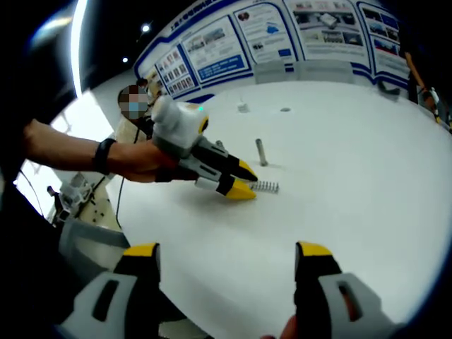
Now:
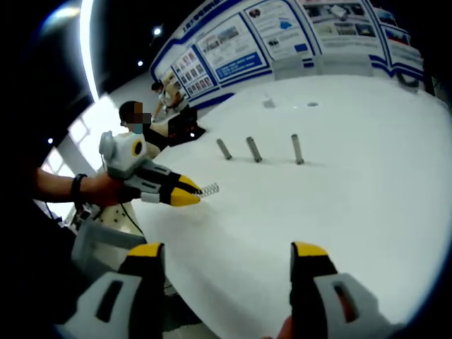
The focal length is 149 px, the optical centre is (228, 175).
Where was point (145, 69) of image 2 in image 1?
[128, 66]
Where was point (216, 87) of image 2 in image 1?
[197, 88]
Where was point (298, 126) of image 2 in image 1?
[268, 131]
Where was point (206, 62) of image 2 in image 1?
[189, 62]
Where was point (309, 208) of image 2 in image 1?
[269, 206]
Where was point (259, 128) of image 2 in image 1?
[230, 132]
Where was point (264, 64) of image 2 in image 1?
[246, 67]
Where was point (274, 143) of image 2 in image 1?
[243, 146]
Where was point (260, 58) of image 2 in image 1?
[242, 61]
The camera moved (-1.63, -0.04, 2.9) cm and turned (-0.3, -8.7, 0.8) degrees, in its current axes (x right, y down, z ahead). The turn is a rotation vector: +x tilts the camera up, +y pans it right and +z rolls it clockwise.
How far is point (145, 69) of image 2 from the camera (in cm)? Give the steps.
In image 1: (128, 66)
Lens distortion: too large to triangulate
Depth by eye ~ 325.5 cm
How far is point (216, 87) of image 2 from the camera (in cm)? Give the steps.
In image 1: (197, 88)
Lens distortion: too large to triangulate
Depth by eye ~ 268.5 cm
